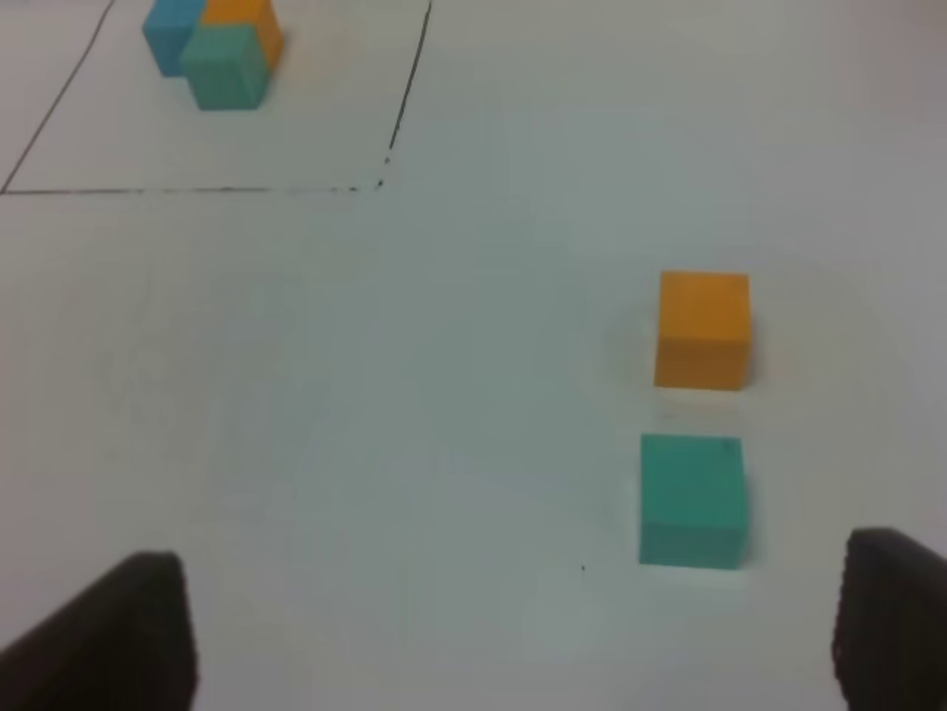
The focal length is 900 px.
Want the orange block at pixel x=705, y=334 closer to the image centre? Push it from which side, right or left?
right

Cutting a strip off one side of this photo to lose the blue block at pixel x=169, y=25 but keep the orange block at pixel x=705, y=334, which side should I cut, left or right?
left

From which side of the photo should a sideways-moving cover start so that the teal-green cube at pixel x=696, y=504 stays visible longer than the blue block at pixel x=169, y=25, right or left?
left

